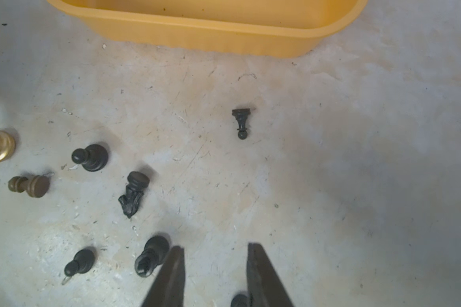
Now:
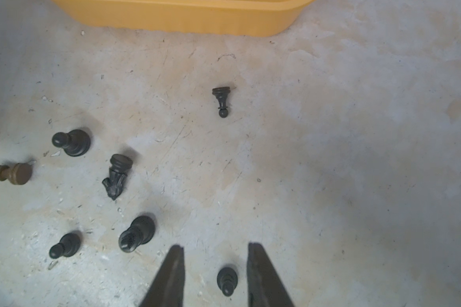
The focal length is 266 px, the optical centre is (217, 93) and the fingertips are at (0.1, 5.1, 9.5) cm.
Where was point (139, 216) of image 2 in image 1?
[154, 236]
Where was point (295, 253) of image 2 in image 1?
[312, 284]
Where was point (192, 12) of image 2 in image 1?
[217, 35]
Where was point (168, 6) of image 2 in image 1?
[193, 29]
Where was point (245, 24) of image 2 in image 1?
[269, 47]
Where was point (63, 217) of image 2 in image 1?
[78, 232]
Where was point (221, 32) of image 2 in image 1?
[242, 52]
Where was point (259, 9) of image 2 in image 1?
[287, 36]
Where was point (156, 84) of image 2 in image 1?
[175, 101]
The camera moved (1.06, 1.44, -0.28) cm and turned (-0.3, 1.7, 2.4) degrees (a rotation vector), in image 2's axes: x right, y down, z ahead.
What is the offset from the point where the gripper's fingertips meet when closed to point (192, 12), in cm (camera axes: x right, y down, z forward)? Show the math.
Same point in image 1: (217, 35)
Lens distortion: small, but non-square pixels can throw off triangulation
Depth by eye ≈ 19.3 cm
Right of the camera ≈ -1.8 cm
Down from the camera ≈ -5.5 cm
From the fingertips = (right, down, depth) - fingertips = (-1.8, -5.5, 19.3) - (0.1, 5.1, 9.5) = (-1.9, -10.6, 9.8) cm
If I closed now, would that point be between the fingertips? no
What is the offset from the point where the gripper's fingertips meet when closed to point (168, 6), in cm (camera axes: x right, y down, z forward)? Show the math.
Same point in image 1: (193, 29)
Lens distortion: small, but non-square pixels can throw off triangulation
Depth by eye ≈ 18.1 cm
Right of the camera ≈ -3.3 cm
Down from the camera ≈ -5.6 cm
From the fingertips = (right, down, depth) - fingertips = (-3.3, -5.6, 18.1) - (0.1, 5.1, 9.5) = (-3.4, -10.7, 8.6) cm
If I closed now, would that point be between the fingertips? no
